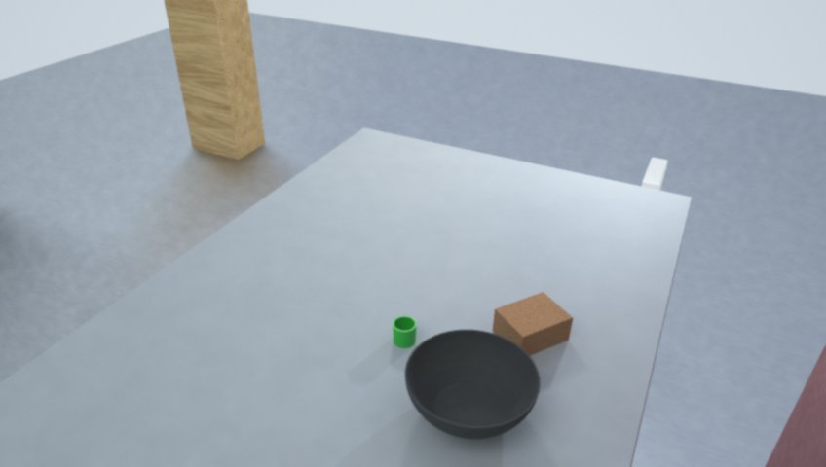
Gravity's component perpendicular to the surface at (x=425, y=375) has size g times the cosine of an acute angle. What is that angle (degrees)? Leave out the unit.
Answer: 52
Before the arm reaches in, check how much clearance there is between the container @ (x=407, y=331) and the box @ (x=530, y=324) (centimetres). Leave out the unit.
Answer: 11.6
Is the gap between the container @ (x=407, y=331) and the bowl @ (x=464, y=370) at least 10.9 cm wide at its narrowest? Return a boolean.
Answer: false
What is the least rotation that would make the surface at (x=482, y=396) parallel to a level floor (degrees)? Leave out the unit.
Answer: 0
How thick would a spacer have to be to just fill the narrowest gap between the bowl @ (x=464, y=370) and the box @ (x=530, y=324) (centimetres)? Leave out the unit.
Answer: 4.0
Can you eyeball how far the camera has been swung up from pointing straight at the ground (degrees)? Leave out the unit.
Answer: 57
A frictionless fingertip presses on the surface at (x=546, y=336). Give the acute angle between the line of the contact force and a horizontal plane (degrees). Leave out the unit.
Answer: 0
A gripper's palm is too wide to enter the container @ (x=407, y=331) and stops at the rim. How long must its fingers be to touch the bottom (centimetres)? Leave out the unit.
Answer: 2.7
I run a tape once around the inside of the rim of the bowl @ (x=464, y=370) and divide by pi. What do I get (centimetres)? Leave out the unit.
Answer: 16.2
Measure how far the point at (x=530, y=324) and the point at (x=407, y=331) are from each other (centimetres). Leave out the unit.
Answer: 17.4
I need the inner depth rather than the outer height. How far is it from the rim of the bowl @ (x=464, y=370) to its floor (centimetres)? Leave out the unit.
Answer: 5.8
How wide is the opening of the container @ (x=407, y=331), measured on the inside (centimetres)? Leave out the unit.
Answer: 3.0
